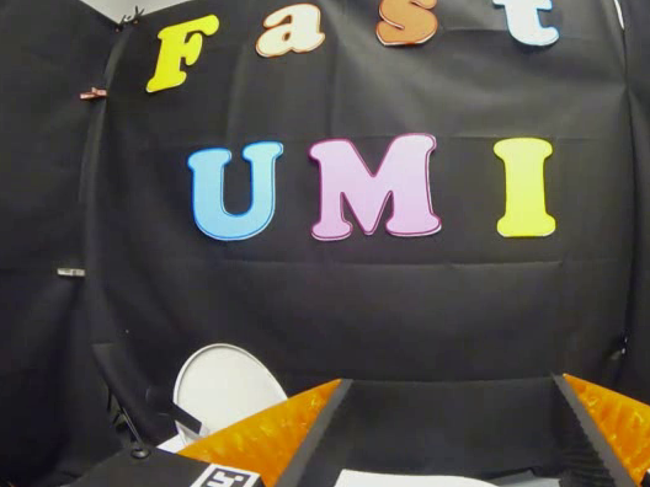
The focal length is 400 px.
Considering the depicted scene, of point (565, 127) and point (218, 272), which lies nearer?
point (565, 127)

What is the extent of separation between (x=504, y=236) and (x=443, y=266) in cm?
18.7

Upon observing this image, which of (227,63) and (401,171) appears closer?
(401,171)

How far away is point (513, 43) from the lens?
3.004ft

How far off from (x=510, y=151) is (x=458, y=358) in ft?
2.239

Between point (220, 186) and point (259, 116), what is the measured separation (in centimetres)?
26.7

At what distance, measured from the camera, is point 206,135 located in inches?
47.35

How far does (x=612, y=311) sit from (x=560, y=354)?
0.694 feet

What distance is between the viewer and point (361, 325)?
3.627 feet

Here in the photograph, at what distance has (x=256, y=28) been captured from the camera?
44.89 inches

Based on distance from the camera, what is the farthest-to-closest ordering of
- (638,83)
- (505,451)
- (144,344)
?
1. (144,344)
2. (505,451)
3. (638,83)

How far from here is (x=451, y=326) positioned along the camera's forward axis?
3.392 feet

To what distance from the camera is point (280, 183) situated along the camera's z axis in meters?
1.140

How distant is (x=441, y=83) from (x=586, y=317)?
884 millimetres

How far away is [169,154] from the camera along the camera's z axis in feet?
4.087

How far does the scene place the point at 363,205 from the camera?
1.075 m

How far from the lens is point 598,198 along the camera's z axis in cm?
88.7

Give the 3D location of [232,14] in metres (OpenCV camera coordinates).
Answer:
(-0.412, -0.891, 1.166)

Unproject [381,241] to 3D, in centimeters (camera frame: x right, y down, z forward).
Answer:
(15.1, -0.6, 106.9)

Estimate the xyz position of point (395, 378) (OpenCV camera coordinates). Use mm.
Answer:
(180, 455, 1093)

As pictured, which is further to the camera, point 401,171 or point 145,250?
point 145,250

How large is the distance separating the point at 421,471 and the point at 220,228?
1.101m

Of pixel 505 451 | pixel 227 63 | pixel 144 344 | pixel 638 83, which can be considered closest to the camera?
pixel 638 83
